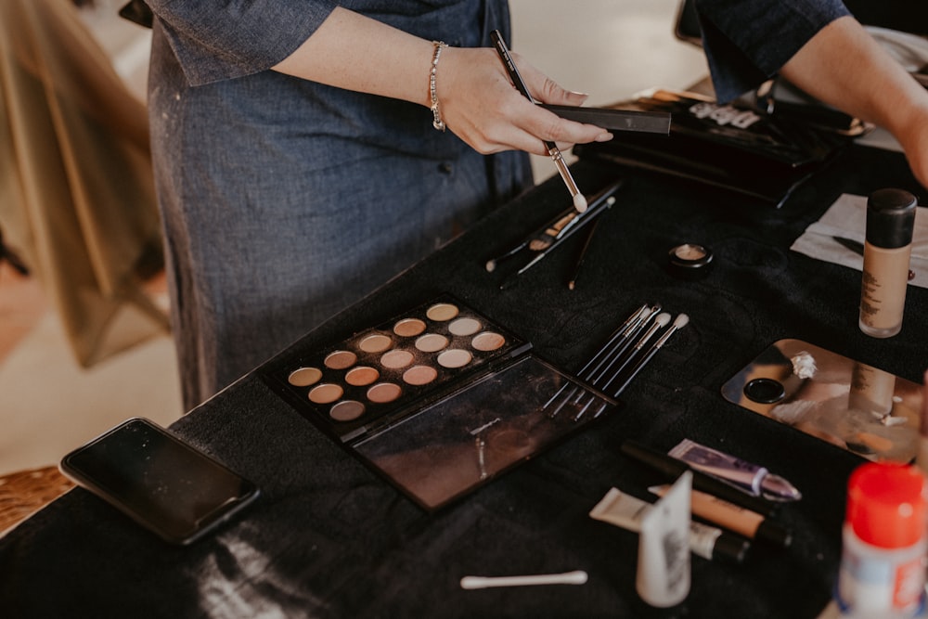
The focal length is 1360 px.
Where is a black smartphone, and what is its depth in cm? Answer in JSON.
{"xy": [160, 481], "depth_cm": 94.0}
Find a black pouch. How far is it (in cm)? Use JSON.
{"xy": [732, 143], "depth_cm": 122.0}
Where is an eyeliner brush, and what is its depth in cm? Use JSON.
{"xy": [547, 143], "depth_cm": 105.7}
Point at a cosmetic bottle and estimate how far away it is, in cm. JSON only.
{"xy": [885, 261], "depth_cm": 97.3}
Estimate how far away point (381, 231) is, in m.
1.304
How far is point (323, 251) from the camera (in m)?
1.267
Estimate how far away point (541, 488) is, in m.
0.913
